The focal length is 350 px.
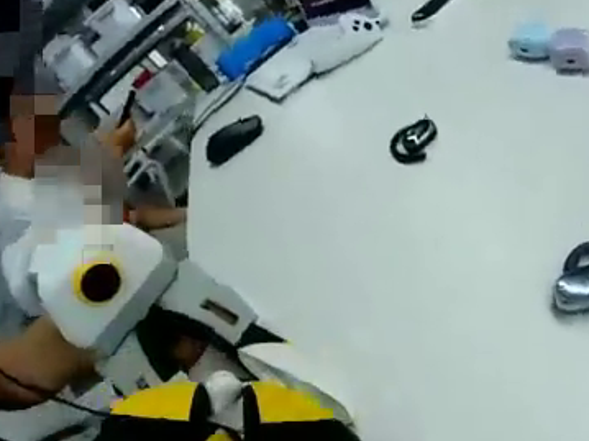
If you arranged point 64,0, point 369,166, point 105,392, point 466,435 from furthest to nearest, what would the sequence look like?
point 64,0
point 105,392
point 369,166
point 466,435

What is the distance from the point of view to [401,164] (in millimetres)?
255

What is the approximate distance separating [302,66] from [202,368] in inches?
20.18

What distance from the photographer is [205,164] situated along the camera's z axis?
536mm

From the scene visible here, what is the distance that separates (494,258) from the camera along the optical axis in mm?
159

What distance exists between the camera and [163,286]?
187mm

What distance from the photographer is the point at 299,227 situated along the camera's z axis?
0.904 ft

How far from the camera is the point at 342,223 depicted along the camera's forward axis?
249 mm

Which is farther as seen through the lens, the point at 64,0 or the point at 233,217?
the point at 64,0

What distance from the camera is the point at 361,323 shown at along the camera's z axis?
0.180 meters

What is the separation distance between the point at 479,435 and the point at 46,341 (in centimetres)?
35.2

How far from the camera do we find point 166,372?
166mm

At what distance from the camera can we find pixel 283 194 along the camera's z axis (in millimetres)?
326

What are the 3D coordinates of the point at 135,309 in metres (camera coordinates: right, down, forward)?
(-0.087, 0.050, 0.173)

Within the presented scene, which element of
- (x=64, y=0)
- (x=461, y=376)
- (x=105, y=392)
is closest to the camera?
(x=461, y=376)

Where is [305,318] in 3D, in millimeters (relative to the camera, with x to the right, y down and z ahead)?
(8, 59, 204)

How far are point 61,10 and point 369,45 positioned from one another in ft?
7.245

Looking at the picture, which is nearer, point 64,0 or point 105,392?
point 105,392

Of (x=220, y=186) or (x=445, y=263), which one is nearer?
(x=445, y=263)

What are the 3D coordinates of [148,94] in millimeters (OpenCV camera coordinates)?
(-891, -805, 1935)

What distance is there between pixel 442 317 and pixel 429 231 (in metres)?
0.058

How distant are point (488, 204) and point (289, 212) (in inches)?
6.58

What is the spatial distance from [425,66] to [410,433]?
352 millimetres
